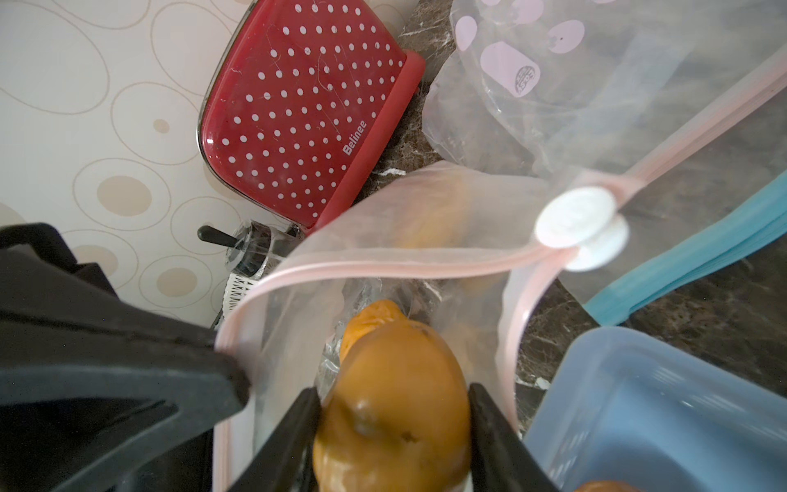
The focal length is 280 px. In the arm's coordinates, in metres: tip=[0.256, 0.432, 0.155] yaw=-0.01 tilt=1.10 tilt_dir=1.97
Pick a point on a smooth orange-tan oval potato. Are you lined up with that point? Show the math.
Smooth orange-tan oval potato: pixel (396, 425)
Where the gripper would land, going straight down: (394, 401)
Offset right in the image ~ 0.016 m
Offset up in the image ~ -0.005 m
Image right, in the arm's axes = (cos(yaw), sin(yaw)) = (cos(-0.01), sin(-0.01)) = (1.000, -0.010)
Image up, in the arm's axes = (-sin(yaw), cos(yaw)) = (0.010, 1.000)
Move = offset right * image right + offset up * image up = 0.016 * (1.000, -0.010) + (-0.005) * (0.010, 1.000) = (0.016, -0.005) m
Target = tip + move = (0.256, 0.432) + (0.016, -0.005) = (0.272, 0.427) m
Distance to move = sqrt(0.016**2 + (-0.005)**2) = 0.017 m
Lined up (within 0.02 m)? 0.017 < 0.02, so yes
